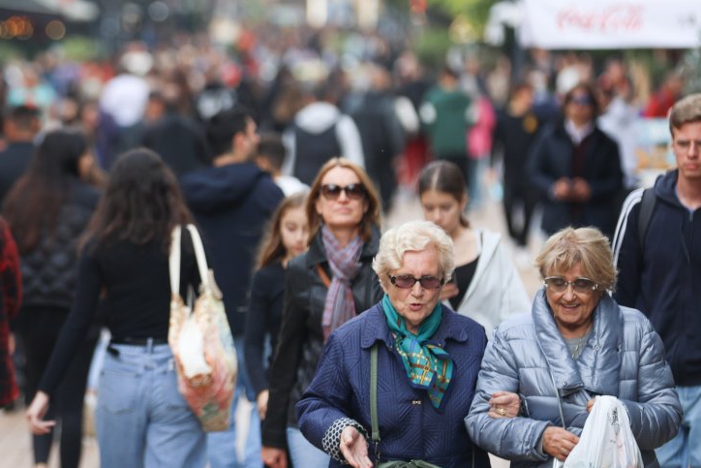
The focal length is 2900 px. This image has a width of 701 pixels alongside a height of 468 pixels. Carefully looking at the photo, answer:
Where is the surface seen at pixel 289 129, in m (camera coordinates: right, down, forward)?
(-0.60, -1.03, 28.53)

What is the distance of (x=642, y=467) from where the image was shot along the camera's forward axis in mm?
8463

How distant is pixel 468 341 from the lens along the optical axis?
918 cm

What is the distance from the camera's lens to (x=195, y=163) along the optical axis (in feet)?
79.1

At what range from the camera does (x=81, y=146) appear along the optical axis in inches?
604

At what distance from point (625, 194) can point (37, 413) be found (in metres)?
9.87

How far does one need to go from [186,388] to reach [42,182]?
384cm

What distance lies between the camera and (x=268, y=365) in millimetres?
12826

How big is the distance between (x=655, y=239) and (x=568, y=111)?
9.57 meters

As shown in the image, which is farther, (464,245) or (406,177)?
(406,177)

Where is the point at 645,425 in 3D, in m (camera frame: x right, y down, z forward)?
(0.87, 0.56, 8.56)

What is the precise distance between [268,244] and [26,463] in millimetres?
5352

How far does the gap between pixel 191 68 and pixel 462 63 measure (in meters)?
8.38

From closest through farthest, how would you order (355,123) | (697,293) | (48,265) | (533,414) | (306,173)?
(533,414) < (697,293) < (48,265) < (306,173) < (355,123)

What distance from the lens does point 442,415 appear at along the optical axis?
892 centimetres

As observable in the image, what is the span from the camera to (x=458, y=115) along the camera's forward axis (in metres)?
35.6

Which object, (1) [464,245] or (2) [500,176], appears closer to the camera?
(1) [464,245]

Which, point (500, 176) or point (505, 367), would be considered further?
point (500, 176)

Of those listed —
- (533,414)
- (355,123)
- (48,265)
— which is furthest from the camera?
(355,123)

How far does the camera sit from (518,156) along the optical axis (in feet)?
99.4

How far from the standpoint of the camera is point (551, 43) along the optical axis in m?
18.0

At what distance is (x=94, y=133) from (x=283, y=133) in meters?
2.62

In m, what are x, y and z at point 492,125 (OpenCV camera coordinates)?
(2.06, -1.57, 42.10)
